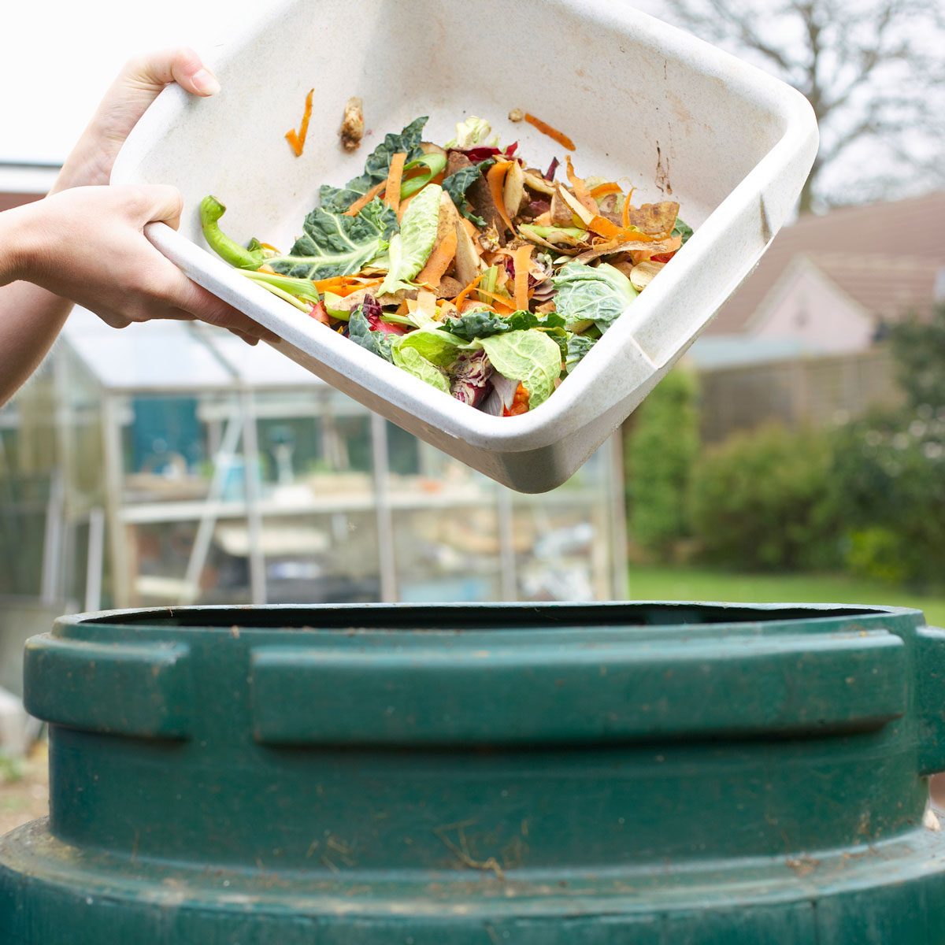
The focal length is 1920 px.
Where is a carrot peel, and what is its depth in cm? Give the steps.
Pixel: (496, 189)
Endpoints: (495, 164), (512, 231)
Apparent size = sqrt((512 - 495)**2 + (231 - 164)**2) = 69 px
True size ~ 4.4 cm
Distance from the camera = focal length * true size / apparent size = 1920 * 4.4 / 69 = 122.4 cm
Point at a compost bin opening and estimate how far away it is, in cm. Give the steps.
Pixel: (474, 614)
Endpoints: (89, 620), (883, 609)
Apparent size = sqrt((883 - 89)**2 + (620 - 609)**2) = 794 px
True size ~ 48.5 cm
Distance from the camera = focal length * true size / apparent size = 1920 * 48.5 / 794 = 117.3 cm
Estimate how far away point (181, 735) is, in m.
0.89
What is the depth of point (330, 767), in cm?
86.7
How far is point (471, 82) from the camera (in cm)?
128.1
